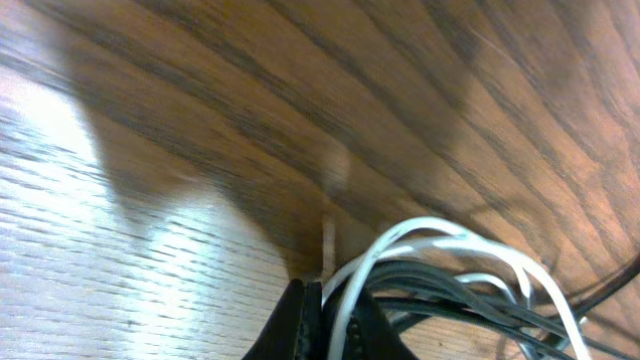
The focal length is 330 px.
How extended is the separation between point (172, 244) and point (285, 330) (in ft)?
0.116

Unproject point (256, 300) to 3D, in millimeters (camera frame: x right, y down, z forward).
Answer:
(-19, 36, 98)

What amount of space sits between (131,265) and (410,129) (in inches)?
2.99

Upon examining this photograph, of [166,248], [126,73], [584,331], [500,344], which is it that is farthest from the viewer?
[584,331]

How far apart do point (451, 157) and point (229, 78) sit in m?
0.061

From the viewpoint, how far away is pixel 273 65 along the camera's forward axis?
6.4 cm

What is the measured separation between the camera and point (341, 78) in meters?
0.069

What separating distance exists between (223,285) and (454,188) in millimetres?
72

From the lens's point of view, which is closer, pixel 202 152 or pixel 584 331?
pixel 202 152

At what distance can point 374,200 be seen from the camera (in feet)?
0.295

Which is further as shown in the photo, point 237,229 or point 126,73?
point 237,229

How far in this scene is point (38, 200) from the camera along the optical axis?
6.5 cm

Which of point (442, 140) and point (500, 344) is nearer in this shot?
point (442, 140)

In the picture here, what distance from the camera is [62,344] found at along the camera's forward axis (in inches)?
3.43

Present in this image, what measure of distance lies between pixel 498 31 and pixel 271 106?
0.177 feet

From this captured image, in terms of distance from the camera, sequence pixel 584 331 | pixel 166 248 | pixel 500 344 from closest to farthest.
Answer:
pixel 166 248 → pixel 500 344 → pixel 584 331

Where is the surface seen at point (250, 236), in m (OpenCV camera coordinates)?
(-0.018, 0.015, 0.085)

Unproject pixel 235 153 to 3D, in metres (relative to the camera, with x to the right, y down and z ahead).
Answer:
(-0.018, -0.006, 0.072)

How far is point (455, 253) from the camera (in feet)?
0.368

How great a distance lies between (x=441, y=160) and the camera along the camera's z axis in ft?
0.291

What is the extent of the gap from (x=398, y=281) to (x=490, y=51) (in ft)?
0.233

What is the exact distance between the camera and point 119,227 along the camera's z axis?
7.3 cm

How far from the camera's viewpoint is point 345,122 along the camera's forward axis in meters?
0.075
